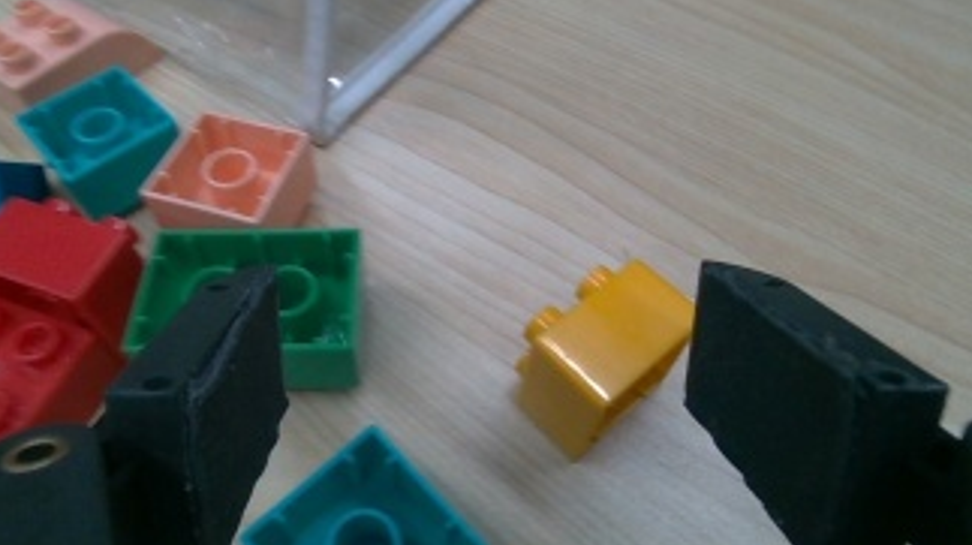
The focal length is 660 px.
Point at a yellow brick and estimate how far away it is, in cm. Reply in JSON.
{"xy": [606, 353], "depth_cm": 12.6}
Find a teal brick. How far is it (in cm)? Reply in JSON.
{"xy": [365, 543], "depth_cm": 12.5}
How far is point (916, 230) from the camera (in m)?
0.183
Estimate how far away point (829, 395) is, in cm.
6.9
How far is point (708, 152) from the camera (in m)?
0.200
